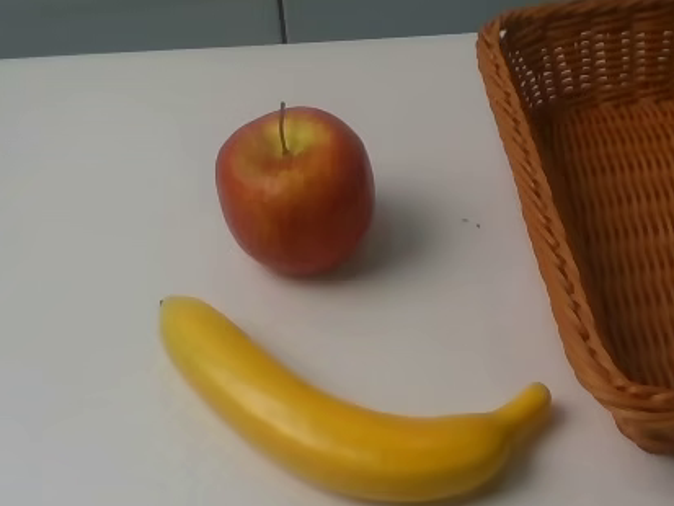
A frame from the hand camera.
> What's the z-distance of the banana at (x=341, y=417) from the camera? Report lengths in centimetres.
42.3 centimetres.
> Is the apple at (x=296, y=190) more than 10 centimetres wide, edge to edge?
No.
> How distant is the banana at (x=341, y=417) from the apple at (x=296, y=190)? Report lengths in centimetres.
11.6 centimetres.
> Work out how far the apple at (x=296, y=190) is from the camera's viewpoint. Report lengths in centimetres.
46.7 centimetres.
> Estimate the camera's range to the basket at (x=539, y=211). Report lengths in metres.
0.453 metres.
